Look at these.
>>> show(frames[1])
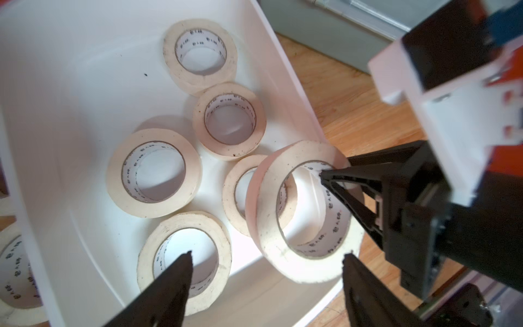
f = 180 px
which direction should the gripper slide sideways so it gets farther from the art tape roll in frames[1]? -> Right
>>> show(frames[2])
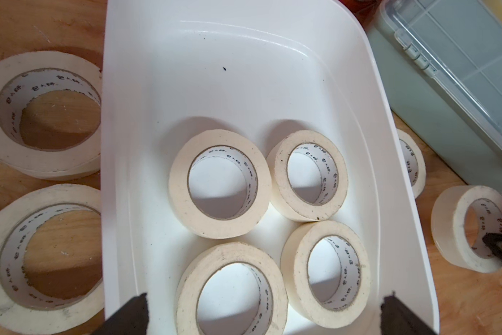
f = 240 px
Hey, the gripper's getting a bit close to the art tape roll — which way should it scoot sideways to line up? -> Left
